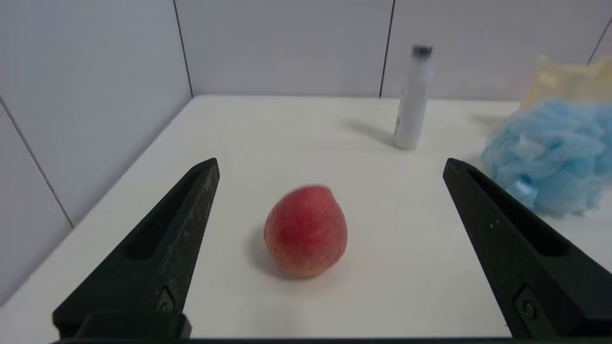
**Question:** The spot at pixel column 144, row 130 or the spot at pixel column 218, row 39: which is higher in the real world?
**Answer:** The spot at pixel column 218, row 39

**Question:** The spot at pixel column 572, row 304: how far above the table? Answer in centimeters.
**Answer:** 17.3 cm

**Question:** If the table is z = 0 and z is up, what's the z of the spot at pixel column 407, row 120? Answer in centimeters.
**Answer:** 4.7 cm

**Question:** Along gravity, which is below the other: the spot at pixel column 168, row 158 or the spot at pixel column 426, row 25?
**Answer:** The spot at pixel column 168, row 158

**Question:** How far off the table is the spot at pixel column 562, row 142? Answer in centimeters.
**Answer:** 8.8 cm

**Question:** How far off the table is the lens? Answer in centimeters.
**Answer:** 23.1 cm

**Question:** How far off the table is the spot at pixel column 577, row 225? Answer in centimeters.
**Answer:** 0.0 cm

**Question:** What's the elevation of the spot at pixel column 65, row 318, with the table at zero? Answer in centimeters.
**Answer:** 17.3 cm

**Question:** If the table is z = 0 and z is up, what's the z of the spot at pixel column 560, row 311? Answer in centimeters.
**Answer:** 16.9 cm

